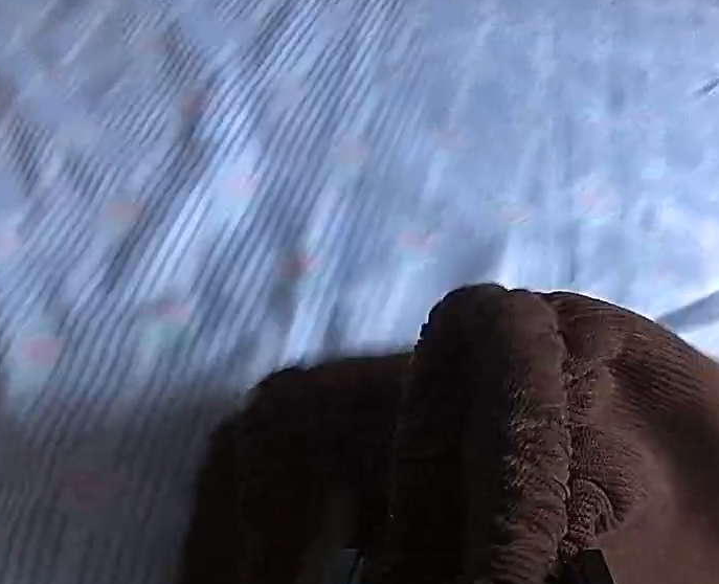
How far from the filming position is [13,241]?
0.289 m

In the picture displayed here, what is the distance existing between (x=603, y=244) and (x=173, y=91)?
276mm

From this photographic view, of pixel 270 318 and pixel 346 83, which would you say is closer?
pixel 270 318

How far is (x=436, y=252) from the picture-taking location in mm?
334

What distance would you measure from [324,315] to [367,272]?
0.034 metres

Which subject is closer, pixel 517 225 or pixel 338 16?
pixel 517 225

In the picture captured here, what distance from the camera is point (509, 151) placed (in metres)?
0.393

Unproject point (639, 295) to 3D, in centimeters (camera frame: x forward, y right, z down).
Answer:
(35.5, 16.5, -0.1)

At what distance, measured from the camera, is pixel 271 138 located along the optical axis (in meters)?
0.355

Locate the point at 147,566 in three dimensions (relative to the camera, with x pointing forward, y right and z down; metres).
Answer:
(0.222, -0.086, 0.101)

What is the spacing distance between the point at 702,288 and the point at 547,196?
12.0 centimetres

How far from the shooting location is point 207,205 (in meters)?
0.321

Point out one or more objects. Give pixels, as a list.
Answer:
- pants [486,449]

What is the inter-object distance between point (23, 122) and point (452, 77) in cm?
27.6

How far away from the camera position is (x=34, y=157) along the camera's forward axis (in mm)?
319

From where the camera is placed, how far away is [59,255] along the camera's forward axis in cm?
29.0

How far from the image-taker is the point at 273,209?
328 mm

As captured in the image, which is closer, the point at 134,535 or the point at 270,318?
the point at 134,535
